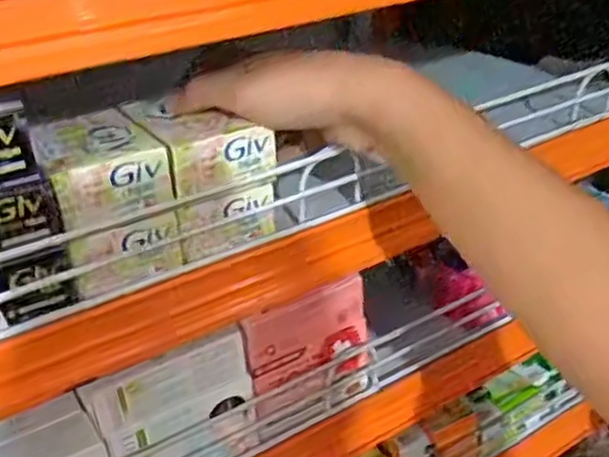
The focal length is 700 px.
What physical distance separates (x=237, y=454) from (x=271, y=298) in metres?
0.108

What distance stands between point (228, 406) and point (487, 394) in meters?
0.310

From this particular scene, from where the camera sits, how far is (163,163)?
1.135 feet

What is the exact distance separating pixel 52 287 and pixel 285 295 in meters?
0.145

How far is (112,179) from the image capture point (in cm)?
33.6

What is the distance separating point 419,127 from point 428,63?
469 millimetres

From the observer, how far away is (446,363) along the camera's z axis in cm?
52.9

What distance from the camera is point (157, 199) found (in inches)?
13.84

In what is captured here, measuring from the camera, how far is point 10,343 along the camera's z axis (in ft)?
1.113

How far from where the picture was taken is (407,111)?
1.077ft

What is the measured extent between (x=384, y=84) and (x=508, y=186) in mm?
74

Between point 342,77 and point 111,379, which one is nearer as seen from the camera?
point 342,77

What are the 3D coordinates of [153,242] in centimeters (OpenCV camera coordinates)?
(-7.7, 0.7, 35.9)

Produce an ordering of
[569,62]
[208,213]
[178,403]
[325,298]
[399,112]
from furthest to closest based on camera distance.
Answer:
1. [569,62]
2. [325,298]
3. [178,403]
4. [208,213]
5. [399,112]

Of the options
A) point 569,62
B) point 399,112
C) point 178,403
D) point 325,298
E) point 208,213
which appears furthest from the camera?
point 569,62

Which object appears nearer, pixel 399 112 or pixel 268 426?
pixel 399 112

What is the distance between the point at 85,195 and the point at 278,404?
0.201 metres

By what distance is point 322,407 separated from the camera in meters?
0.485

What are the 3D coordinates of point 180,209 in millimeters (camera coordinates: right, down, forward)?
(-64, -10, 360)

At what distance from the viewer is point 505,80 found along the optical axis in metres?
0.728

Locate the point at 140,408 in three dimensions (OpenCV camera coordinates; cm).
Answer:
(-9.3, 10.2, 39.8)

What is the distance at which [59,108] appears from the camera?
0.391 metres

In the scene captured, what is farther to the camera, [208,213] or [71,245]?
[208,213]
